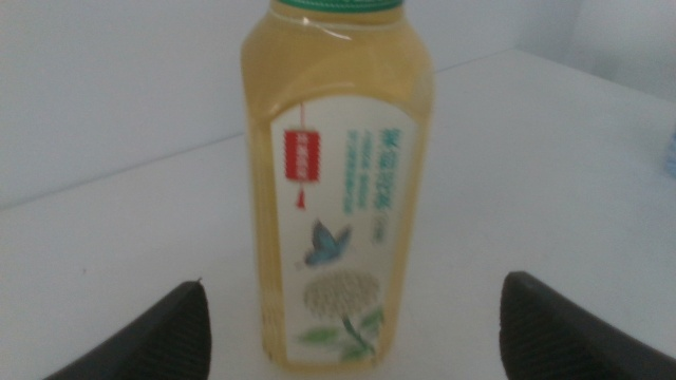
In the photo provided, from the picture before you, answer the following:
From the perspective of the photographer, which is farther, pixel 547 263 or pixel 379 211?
pixel 547 263

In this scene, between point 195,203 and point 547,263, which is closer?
point 547,263

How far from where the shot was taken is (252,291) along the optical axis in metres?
0.248

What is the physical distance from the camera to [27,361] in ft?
0.687

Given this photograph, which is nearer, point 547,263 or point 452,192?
point 547,263

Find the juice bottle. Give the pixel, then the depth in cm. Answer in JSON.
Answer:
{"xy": [338, 201], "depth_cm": 15.1}

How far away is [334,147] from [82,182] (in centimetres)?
25.0

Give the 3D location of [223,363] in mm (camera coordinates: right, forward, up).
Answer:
(-54, 215, -77)

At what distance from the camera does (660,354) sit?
0.079 m

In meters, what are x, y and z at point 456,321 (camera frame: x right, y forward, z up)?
(0.056, 0.237, -0.064)

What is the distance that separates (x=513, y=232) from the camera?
0.962ft

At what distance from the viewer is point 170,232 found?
0.280m

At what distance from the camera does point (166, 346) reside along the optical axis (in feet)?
0.304

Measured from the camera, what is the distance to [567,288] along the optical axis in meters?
0.258

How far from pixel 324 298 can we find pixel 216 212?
5.46 inches

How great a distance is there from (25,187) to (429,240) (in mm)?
250

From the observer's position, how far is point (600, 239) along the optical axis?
0.292 m

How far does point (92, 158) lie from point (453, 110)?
29.1 cm
